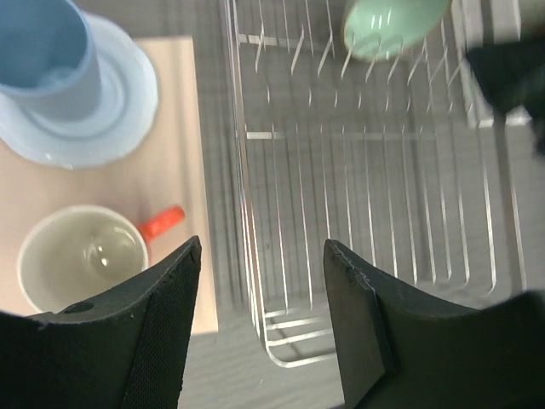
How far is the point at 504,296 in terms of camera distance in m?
0.505

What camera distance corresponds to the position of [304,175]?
0.404m

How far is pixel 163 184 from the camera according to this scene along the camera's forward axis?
33.8cm

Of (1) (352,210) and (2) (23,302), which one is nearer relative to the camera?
(2) (23,302)

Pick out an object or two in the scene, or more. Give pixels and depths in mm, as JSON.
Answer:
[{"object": "dish rack", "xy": [358, 213], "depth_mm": 426}]

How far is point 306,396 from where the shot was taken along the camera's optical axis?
387 mm

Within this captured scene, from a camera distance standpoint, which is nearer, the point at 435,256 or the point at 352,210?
the point at 352,210

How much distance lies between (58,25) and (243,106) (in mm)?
185

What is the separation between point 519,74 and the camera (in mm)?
208

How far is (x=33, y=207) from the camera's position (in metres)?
0.304

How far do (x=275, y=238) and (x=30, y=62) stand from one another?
28.3 cm

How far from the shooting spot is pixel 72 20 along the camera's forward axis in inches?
9.26

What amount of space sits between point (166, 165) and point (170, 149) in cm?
1.7

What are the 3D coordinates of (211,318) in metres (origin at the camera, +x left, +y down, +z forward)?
(0.063, 0.115, 0.342)

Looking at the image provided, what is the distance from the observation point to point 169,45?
0.343 m

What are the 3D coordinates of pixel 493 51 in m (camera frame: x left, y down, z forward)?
(-0.153, -0.107, 0.229)

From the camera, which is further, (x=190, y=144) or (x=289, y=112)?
(x=289, y=112)

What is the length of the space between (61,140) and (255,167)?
0.192 meters
